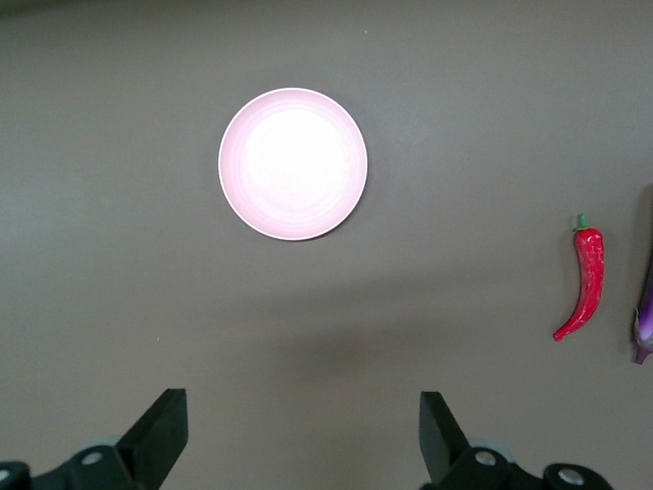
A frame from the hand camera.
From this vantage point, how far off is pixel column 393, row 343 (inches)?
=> About 22.2 inches
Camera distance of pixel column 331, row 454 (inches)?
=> About 23.4 inches
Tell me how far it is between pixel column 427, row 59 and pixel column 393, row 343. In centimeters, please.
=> About 38.6 centimeters
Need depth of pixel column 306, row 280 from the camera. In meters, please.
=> About 0.559 meters
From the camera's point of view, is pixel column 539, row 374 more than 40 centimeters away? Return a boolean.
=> True
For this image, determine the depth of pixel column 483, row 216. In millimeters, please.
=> About 535 millimeters
